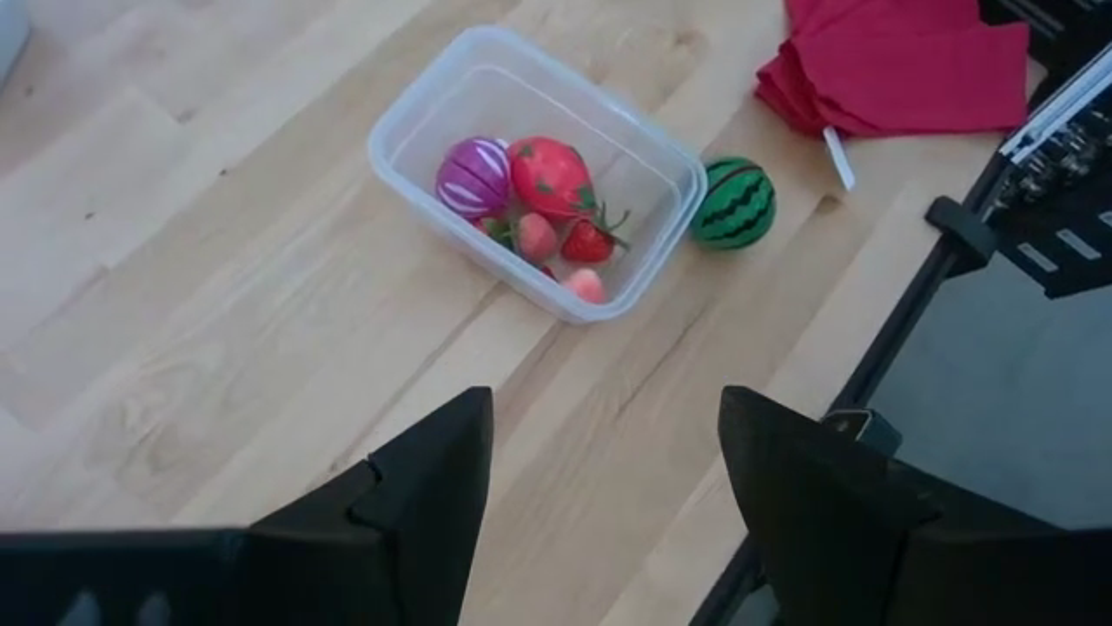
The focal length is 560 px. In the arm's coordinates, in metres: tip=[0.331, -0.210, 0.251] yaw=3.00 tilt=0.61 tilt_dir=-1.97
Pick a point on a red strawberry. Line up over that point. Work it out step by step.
Red strawberry: at (539, 242)
Spot straight below the gripper: (507, 444)
Offset right in the image ≈ 0.016 m
Offset up in the image ≈ 0.128 m
Image right, in the arm's axes = (cos(yaw), sin(yaw)) = (cos(3.00), sin(3.00)) = (-0.990, 0.141)
Image up, in the arm's axes = (-sin(yaw), cos(yaw)) = (-0.141, -0.990)
Move = offset right × image right + offset up × image up = 0.016 × (-0.990, 0.141) + 0.128 × (-0.141, -0.990) = (-0.034, -0.124) m
New position = tip + move = (0.331, -0.210) + (-0.034, -0.124) = (0.297, -0.334) m
Distance to move = √((-0.034)² + (-0.124)²) = 0.129 m
Lined up before moving (within 0.02 m)? 0.129 ≥ 0.02, so no
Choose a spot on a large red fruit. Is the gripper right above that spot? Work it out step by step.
Large red fruit: at (549, 174)
Spot straight below the gripper: (507, 444)
Offset right in the image ≈ 0.019 m
Offset up in the image ≈ 0.164 m
Image right, in the arm's axes = (cos(yaw), sin(yaw)) = (cos(3.00), sin(3.00)) = (-0.990, 0.141)
Image up, in the arm's axes = (-sin(yaw), cos(yaw)) = (-0.141, -0.990)
Move = offset right × image right + offset up × image up = 0.019 × (-0.990, 0.141) + 0.164 × (-0.141, -0.990) = (-0.042, -0.160) m
New position = tip + move = (0.331, -0.210) + (-0.042, -0.160) = (0.289, -0.370) m
Distance to move = √((-0.042)² + (-0.160)²) = 0.165 m
Lined up (within 0.02 m)? 0.165 ≥ 0.02, so no
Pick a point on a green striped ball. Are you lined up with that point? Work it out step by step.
Green striped ball: at (735, 214)
Spot straight below the gripper: (507, 444)
Offset right in the image ≈ 0.137 m
Offset up in the image ≈ 0.142 m
Image right, in the arm's axes = (cos(yaw), sin(yaw)) = (cos(3.00), sin(3.00)) = (-0.990, 0.141)
Image up, in the arm's axes = (-sin(yaw), cos(yaw)) = (-0.141, -0.990)
Move = offset right × image right + offset up × image up = 0.137 × (-0.990, 0.141) + 0.142 × (-0.141, -0.990) = (-0.156, -0.121) m
New position = tip + move = (0.331, -0.210) + (-0.156, -0.121) = (0.175, -0.331) m
Distance to move = √((-0.156)² + (-0.121)²) = 0.197 m
Lined up (within 0.02 m)? 0.197 ≥ 0.02, so no
